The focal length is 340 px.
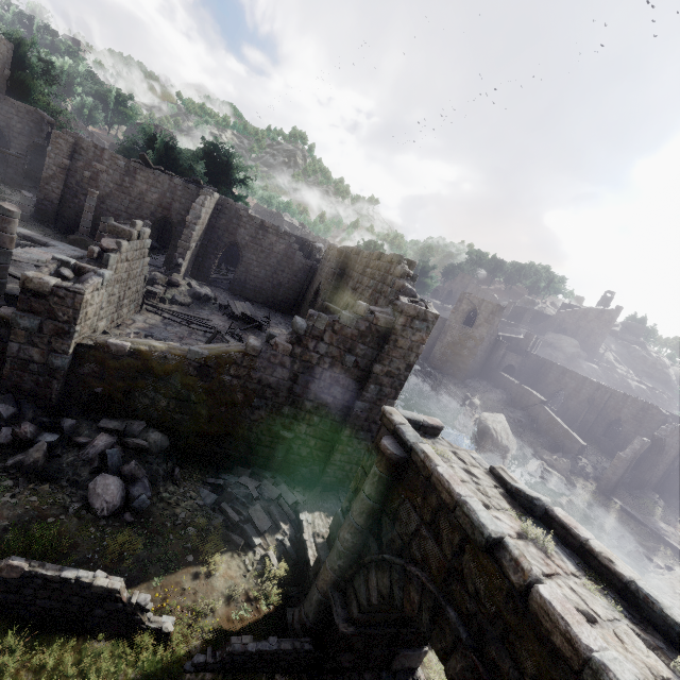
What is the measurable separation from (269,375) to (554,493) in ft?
93.1

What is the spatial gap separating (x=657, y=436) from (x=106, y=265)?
41.5 m

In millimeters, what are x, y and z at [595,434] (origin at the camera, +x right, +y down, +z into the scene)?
(31025, 11417, 41281)

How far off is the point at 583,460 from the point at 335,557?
3582cm

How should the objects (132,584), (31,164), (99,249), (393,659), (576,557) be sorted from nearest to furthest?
1. (576,557)
2. (132,584)
3. (393,659)
4. (99,249)
5. (31,164)

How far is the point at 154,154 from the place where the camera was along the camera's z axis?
35.0 metres

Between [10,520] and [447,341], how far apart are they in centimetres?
4728

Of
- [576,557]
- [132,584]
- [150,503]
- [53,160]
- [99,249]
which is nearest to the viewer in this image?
[576,557]

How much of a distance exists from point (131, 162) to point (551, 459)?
142 ft

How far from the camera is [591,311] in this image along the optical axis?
73.8 meters

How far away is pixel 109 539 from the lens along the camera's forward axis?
7.56 metres

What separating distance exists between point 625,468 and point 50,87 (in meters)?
66.0

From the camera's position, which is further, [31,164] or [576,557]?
[31,164]

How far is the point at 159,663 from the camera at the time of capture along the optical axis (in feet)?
19.6

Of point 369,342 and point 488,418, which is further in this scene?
point 488,418

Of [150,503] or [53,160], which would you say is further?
[53,160]

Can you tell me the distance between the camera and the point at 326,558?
24.9 feet

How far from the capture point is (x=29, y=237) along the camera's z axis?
19.7 meters

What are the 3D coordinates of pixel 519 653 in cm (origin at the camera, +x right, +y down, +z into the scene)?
(208, 364, 394)

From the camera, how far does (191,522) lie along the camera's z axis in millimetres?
8977

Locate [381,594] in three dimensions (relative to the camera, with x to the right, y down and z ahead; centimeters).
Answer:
(76, 458, 612)

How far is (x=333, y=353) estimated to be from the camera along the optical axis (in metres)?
11.1

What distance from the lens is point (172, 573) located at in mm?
7691
